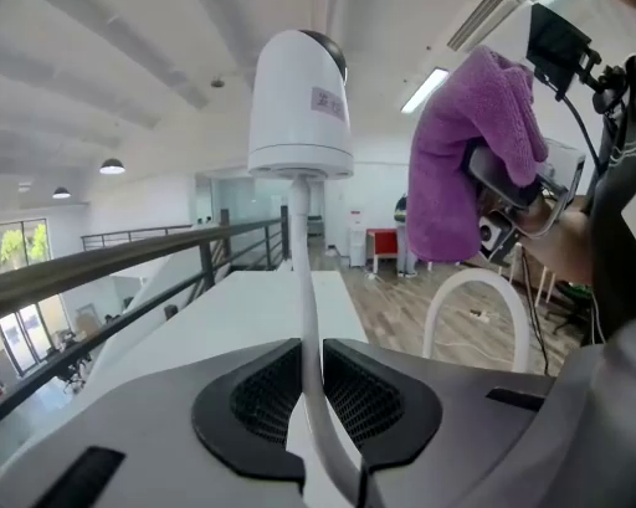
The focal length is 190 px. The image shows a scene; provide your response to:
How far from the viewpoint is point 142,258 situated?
21.31 inches

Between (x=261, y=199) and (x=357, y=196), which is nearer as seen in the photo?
(x=357, y=196)

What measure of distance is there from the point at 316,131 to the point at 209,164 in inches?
200.74

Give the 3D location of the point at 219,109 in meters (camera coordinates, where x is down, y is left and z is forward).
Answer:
(-3.476, 2.368, 3.502)

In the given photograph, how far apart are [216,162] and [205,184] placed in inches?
75.09

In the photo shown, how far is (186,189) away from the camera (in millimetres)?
4061

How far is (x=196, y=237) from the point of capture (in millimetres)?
862

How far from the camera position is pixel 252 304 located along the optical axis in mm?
662

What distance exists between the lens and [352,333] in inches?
19.84

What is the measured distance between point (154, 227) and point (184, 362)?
5764mm

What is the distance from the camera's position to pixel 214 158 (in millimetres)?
3875

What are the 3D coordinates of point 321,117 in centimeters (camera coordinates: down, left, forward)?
(-8.3, -0.2, 9.9)

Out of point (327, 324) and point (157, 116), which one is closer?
point (327, 324)

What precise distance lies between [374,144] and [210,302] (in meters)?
4.455

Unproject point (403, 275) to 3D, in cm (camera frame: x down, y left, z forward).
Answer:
(39.4, -156.7, 329.3)

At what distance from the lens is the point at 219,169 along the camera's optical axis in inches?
157.03

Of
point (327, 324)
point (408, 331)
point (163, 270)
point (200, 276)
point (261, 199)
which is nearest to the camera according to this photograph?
point (327, 324)

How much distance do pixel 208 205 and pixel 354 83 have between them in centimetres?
542.4

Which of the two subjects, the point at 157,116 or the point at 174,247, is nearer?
the point at 174,247

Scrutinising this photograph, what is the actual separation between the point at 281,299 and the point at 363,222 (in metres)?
3.448

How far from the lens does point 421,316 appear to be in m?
2.022

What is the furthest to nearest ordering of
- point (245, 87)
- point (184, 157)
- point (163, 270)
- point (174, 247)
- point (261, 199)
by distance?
1. point (261, 199)
2. point (184, 157)
3. point (245, 87)
4. point (163, 270)
5. point (174, 247)

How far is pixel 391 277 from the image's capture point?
3.234 meters
